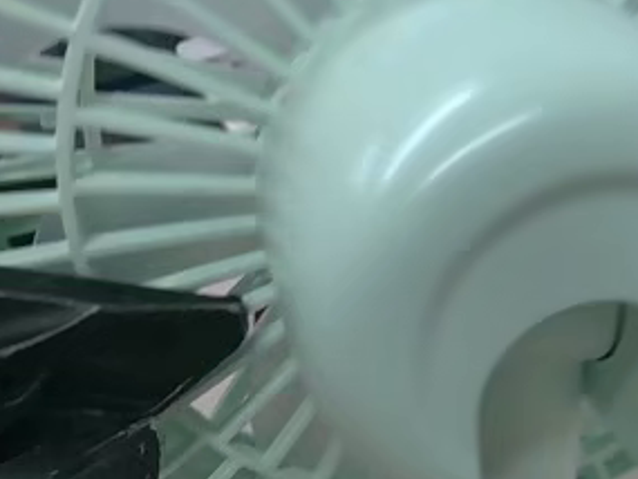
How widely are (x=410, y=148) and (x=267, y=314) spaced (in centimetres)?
3.9

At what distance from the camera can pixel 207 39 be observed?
106mm

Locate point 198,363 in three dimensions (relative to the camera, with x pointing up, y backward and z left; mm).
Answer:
(-14, -101, 14)

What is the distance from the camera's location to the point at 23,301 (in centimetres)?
9.5

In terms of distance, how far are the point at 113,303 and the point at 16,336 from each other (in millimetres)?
10

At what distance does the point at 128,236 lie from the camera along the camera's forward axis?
0.363 ft

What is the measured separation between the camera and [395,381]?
8.2cm

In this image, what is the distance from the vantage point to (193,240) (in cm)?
11.1

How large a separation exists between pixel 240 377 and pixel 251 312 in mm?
11

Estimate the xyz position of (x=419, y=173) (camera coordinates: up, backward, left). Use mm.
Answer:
(5, -77, -9)

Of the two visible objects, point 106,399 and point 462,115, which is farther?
point 106,399

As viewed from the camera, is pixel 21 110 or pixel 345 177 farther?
pixel 21 110

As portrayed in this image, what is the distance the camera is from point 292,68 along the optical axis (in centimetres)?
10.1

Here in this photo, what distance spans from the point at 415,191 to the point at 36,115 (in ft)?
0.169

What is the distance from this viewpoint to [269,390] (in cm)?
11.3

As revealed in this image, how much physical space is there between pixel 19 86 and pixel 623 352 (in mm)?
73

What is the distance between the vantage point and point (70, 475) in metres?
0.073

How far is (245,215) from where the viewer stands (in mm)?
110

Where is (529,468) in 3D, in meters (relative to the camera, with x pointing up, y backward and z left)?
(-0.028, -0.102, -0.025)

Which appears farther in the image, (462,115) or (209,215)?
(209,215)

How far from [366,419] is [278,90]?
0.039 metres
